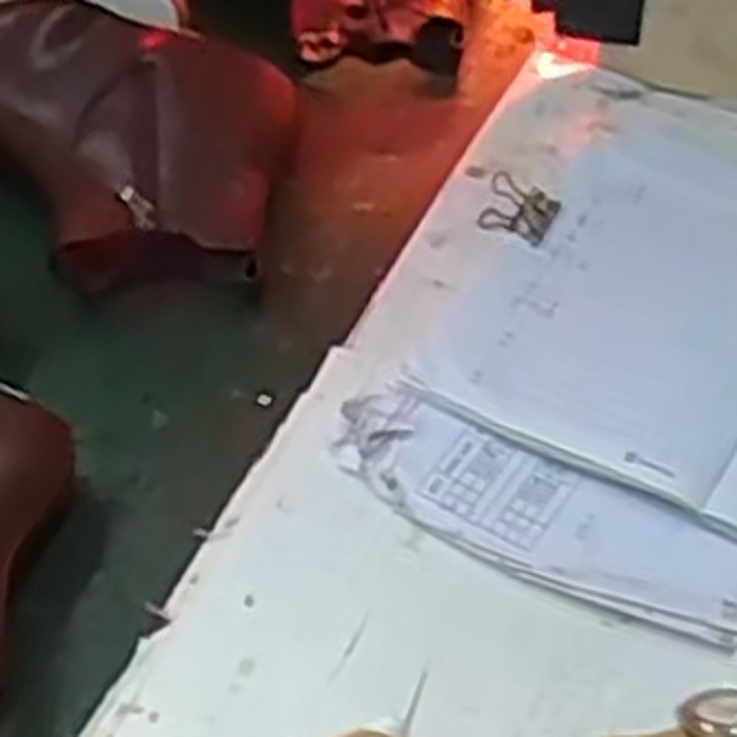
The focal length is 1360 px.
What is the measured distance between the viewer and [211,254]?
0.733m

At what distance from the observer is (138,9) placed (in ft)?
2.767

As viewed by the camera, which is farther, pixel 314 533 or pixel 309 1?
pixel 309 1

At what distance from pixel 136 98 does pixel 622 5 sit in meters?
0.278

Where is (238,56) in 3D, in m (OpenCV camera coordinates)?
(-0.074, -0.179, 0.791)

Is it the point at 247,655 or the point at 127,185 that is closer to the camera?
the point at 247,655

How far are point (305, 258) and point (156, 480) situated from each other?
0.536ft

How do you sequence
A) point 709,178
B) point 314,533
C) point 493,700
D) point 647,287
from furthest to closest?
point 709,178, point 647,287, point 314,533, point 493,700

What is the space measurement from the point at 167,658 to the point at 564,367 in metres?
0.223

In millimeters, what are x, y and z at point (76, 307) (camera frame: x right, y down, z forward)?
(-154, -32, 739)

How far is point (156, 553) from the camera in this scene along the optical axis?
2.059 feet

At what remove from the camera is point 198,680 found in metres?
0.546

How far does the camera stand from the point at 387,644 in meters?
0.550

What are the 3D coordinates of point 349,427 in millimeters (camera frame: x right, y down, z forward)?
(-8, 27, 615)

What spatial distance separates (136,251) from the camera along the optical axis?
0.736m

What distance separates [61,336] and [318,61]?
0.279 meters

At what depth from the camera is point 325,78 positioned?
86.2 cm

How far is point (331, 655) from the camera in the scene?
55.1 cm

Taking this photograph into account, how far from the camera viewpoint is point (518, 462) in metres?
0.607

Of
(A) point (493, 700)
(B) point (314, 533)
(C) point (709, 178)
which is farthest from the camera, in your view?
(C) point (709, 178)

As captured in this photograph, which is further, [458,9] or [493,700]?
[458,9]

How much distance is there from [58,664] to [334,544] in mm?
126

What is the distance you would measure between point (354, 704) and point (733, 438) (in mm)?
206
